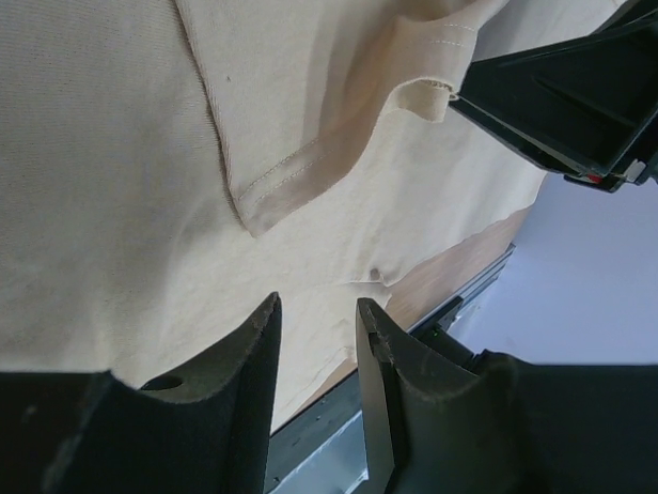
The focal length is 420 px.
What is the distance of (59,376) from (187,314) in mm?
156

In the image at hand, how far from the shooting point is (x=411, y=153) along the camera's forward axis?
10.15 inches

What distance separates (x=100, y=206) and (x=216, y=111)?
46 mm

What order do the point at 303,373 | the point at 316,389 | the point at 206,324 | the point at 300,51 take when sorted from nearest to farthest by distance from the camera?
the point at 300,51
the point at 206,324
the point at 303,373
the point at 316,389

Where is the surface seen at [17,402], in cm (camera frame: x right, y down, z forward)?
(-2.4, 1.2, 3.2)

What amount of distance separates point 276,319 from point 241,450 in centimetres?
5.4

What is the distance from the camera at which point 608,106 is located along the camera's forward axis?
18.4 centimetres

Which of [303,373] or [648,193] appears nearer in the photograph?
[303,373]

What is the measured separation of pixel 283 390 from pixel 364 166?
0.182 metres

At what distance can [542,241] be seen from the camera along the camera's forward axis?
69.9cm

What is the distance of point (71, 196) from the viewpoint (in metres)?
0.117

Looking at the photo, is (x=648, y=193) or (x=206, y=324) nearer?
(x=206, y=324)

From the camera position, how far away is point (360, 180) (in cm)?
23.0

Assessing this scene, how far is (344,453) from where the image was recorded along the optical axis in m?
0.591

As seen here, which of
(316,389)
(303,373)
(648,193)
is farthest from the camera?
(648,193)

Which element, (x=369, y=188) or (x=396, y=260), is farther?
(x=396, y=260)

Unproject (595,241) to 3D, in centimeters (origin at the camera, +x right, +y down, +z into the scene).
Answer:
(41.4, -0.9, 64.4)

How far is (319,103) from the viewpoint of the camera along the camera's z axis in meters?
0.172

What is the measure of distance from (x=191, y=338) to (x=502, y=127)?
0.650 ft

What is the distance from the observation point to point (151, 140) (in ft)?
0.413

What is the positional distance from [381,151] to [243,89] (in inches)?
4.17

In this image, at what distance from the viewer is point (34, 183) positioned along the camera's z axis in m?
0.108

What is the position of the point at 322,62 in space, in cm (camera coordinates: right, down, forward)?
(-0.3, -7.0, 16.0)
